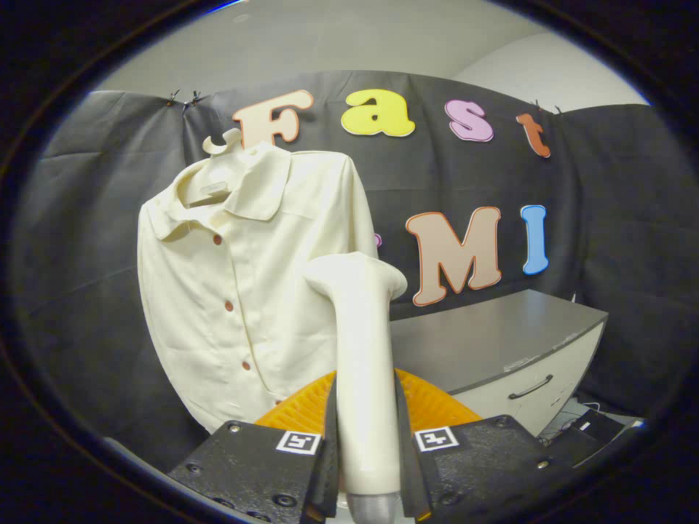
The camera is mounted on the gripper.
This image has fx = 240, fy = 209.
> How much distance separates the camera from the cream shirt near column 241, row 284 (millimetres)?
290 mm
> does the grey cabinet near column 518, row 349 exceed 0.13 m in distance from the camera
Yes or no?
Yes
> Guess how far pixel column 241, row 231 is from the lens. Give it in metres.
0.288 m
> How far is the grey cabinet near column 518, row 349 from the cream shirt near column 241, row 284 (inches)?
18.5 in
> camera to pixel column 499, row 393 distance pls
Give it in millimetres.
277 mm
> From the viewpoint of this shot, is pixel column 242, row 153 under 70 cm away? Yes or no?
Yes
